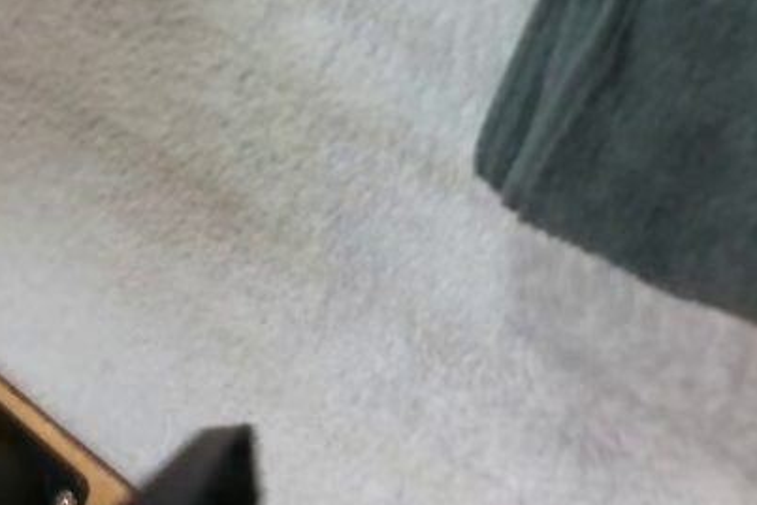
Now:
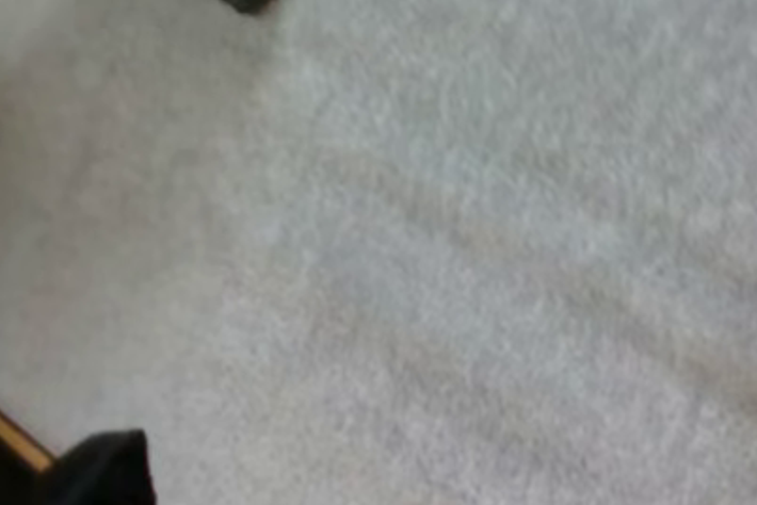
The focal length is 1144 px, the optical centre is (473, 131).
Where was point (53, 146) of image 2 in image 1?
[47, 105]
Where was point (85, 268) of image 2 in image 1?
[86, 235]
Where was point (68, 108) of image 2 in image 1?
[60, 64]
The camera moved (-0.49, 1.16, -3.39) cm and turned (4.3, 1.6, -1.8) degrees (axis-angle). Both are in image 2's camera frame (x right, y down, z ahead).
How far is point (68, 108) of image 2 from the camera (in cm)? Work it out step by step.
Same point in image 1: (60, 64)
Lens distortion: small
With the camera's turn undone = (60, 64) rotated by (-4.3, -1.6, 1.8) degrees = (25, 136)
Shift in x = 25 - 68 = -43 px
Pixels from centre = 25 - 473 = -448 px
Depth = (focal length × move right - pixels from centre × move ahead) / shift = (1144 × (-0.49) - (-448) × (-3.39)) / (-43) = (-560.56 - 1518.72) / (-43) = -2079.28 / (-43) = 48.4 cm
